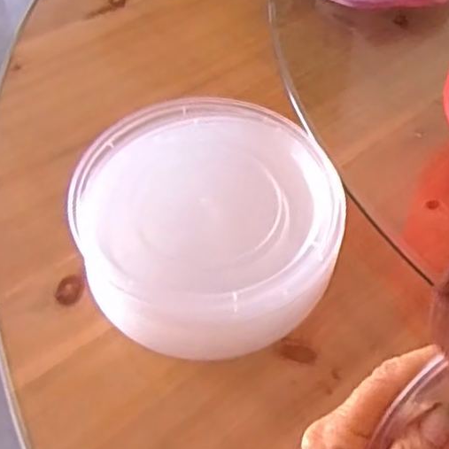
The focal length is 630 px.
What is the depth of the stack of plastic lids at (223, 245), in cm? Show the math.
Endpoints: (68, 228), (345, 228)
Actual size ≈ 19.3 cm
Size in the image = 345 - 68 = 277 px
Distance = focal length × actual size / size in the image = 630 × 19.3 / 277 = 43.9 cm
